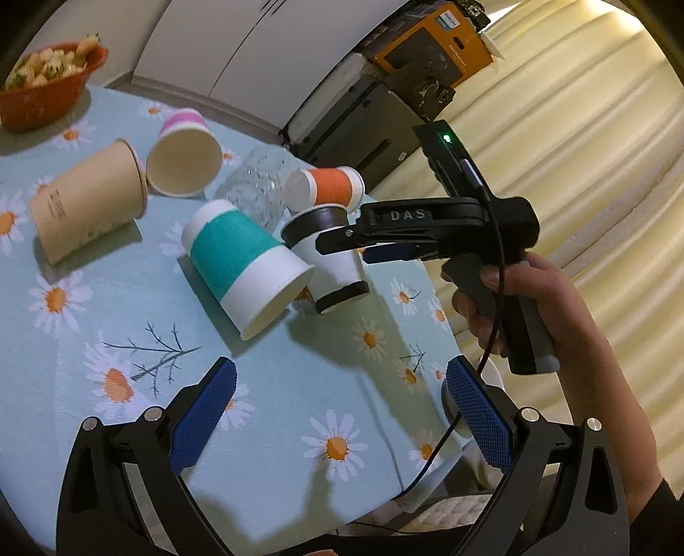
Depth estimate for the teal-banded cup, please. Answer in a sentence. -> From the lens, the teal-banded cup is about 0.160 m away.
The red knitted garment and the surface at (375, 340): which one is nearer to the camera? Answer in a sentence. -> There isn't a red knitted garment in this view.
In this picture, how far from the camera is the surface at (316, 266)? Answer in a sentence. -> The distance from the camera to the surface at (316, 266) comes out to 0.240 m.
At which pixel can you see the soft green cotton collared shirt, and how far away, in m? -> The camera can't see the soft green cotton collared shirt from here.
